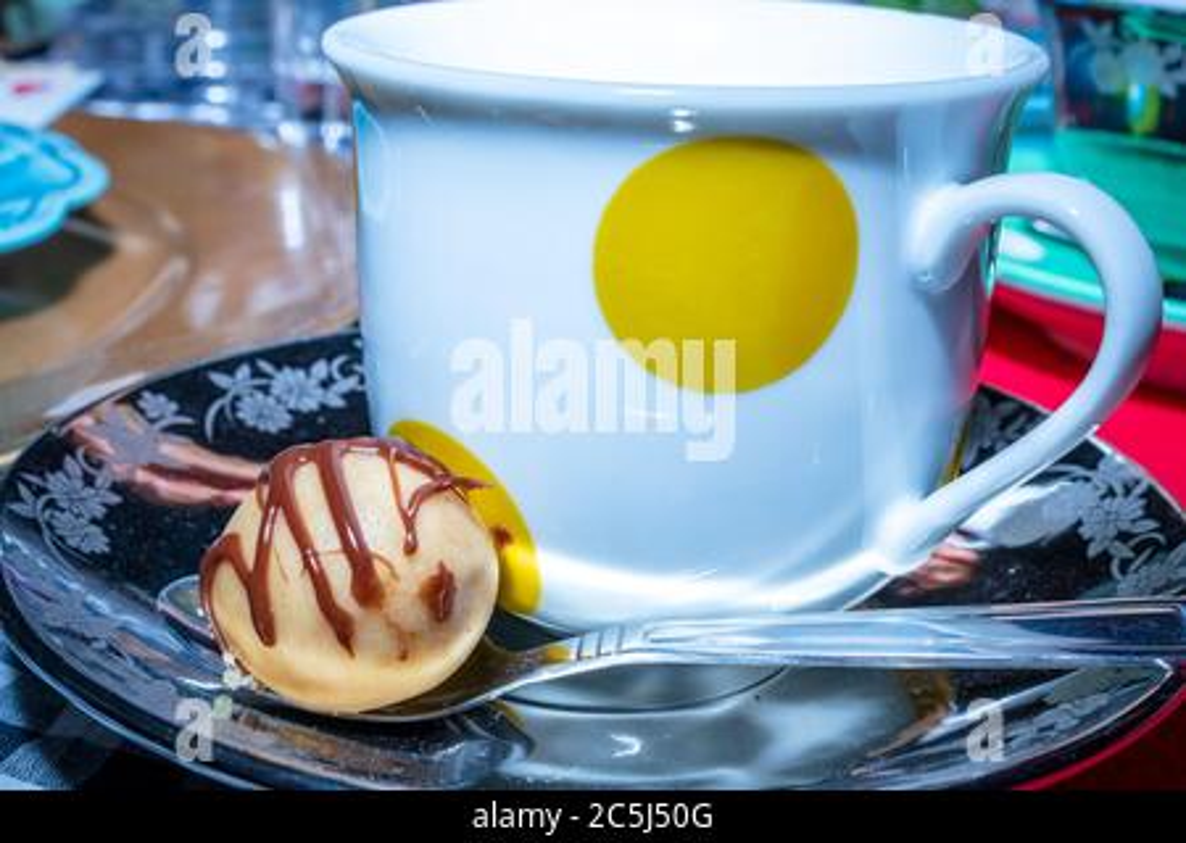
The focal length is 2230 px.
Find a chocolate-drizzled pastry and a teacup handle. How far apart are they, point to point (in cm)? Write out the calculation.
Chocolate-drizzled pastry: at (351, 575), depth ≈ 25.2 cm
Teacup handle: at (1110, 364), depth ≈ 25.2 cm
Gap across the image ≈ 8.9 cm
Depth gap = 25.2 − 25.2 = 0.0 cm
Distance = √(gap across the image² + depth gap²) = √(8.9² + 0.0²) = 8.9 cm
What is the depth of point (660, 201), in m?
0.242
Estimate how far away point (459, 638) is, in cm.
25.8
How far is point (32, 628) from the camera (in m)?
0.249
